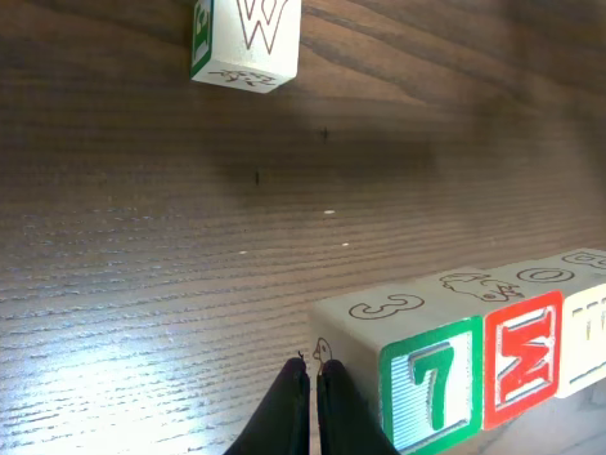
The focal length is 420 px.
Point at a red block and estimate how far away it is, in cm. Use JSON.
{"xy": [523, 328], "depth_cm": 9.6}
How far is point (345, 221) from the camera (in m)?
0.199
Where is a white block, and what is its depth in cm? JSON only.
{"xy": [245, 30], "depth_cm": 13.6}
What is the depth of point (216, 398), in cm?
17.5
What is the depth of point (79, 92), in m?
0.140
